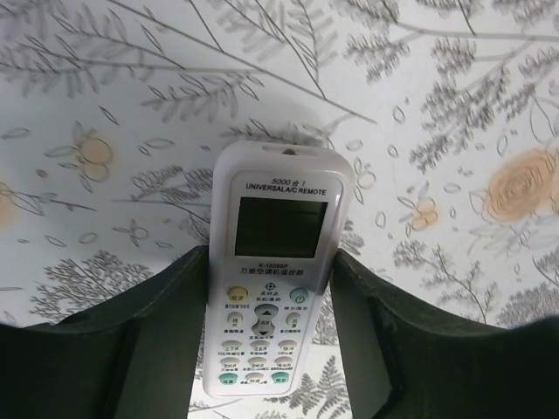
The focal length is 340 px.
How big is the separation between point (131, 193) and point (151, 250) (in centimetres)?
2.8

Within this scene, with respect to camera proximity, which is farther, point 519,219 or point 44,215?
point 519,219

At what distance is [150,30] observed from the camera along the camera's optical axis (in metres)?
0.105

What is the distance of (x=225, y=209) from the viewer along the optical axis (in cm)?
11.5

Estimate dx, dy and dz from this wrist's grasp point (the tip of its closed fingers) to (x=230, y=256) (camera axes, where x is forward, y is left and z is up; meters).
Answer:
(-0.025, 0.014, 0.002)

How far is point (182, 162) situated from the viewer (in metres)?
0.128

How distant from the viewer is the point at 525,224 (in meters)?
0.182

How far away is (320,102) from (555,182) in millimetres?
134

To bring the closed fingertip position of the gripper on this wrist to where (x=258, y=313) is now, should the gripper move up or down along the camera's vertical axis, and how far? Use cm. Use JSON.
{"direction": "down", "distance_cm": 2.3}

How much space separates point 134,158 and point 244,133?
4.1 centimetres

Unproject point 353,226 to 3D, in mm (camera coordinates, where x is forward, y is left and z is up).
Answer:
(160, -38, -6)

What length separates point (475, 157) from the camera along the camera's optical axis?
153mm

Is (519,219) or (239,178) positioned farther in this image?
(519,219)

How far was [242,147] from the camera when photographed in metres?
0.110

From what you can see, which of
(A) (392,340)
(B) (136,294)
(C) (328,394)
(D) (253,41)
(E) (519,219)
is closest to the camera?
(A) (392,340)

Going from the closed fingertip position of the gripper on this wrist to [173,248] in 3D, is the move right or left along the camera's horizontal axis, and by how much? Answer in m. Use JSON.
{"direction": "left", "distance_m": 0.041}

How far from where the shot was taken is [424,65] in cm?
12.7

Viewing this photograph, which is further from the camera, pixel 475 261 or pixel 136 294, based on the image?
pixel 475 261

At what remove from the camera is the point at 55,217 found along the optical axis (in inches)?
5.09

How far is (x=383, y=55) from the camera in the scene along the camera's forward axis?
0.122m

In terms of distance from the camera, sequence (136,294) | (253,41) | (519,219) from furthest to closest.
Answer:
(519,219) > (253,41) > (136,294)

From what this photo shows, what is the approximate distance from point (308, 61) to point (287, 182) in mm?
44

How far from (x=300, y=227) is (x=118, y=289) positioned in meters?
0.089

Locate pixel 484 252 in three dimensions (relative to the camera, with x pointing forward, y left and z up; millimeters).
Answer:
(187, -117, -22)

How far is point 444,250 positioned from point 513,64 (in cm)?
9.2

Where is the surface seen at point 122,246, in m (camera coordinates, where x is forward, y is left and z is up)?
(0.141, 0.062, -0.014)

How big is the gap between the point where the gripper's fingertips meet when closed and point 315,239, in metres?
0.031
